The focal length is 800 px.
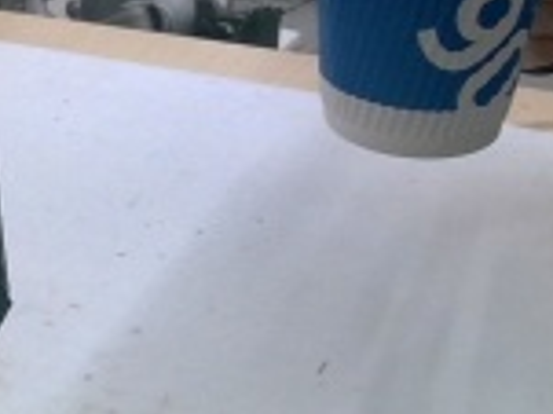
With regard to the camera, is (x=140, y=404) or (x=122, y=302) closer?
(x=140, y=404)

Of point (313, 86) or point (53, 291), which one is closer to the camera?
point (53, 291)

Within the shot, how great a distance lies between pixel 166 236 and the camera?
1.312 ft

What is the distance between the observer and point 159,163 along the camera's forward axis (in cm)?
46.3

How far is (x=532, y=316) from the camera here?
36.1 cm

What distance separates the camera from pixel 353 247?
0.400m

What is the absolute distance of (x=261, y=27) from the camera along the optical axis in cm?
205.2

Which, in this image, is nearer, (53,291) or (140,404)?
(140,404)

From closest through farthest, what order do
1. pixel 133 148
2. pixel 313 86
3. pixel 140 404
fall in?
pixel 140 404, pixel 133 148, pixel 313 86

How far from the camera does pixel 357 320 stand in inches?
13.90

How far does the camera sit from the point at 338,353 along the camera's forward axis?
33.4 cm

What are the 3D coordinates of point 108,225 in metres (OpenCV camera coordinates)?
(-0.087, 0.009, 0.406)

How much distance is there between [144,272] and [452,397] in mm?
148

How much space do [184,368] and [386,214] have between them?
0.155 m

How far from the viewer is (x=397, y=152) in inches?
9.14

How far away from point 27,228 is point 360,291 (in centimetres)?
17.0

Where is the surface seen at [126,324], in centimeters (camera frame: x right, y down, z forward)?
(-6.5, 5.0, 34.3)

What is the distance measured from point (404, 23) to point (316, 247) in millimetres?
203

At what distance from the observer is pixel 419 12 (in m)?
0.205

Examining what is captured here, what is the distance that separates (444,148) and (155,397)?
15.2 centimetres

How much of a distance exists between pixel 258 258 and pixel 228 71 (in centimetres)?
24.5

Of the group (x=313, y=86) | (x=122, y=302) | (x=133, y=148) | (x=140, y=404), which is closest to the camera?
(x=140, y=404)

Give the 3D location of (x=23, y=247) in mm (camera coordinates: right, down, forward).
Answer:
(-124, 19, 385)
